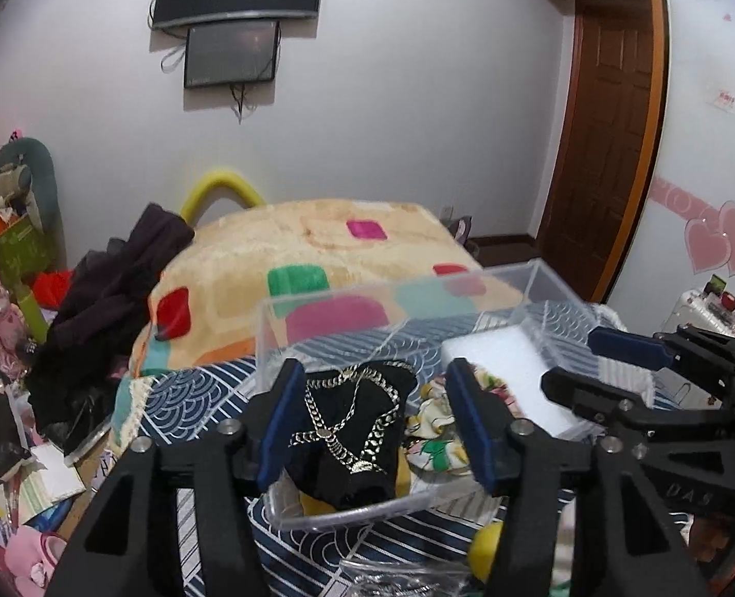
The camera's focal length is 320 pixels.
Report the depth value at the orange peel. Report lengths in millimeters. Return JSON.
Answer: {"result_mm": null}
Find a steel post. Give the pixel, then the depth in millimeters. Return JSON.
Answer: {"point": null, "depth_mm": null}
What depth would a depth sensor at the camera report for the spot at column 312, row 320, in millimeters? Return JSON.
Answer: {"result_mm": 245}
Is a floral cloth visible? Return JSON.
Answer: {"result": true}
Any idea how far the spot at column 601, row 205 is from the spot at column 199, row 90, in millimeters? Return JSON.
Answer: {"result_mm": 2277}
At which pixel can you see the wooden door, and how far away, in millimeters? Return JSON.
Answer: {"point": [603, 124], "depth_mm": 1330}
